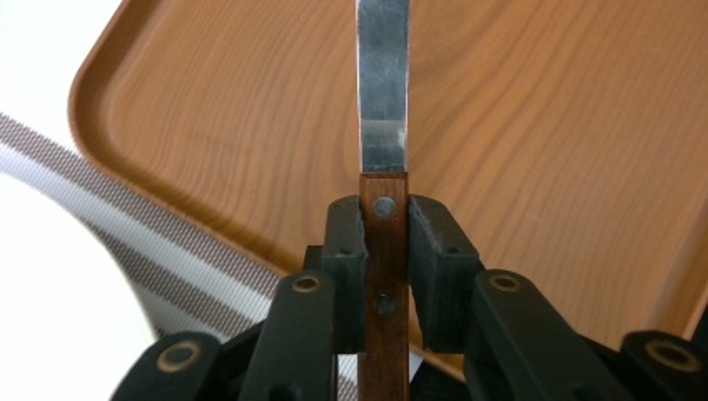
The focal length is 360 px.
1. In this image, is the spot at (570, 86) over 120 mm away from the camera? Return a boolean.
True
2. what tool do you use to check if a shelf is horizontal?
A spirit level
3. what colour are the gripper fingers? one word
Black
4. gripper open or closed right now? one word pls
Closed
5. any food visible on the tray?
No, there's no food visible on it.
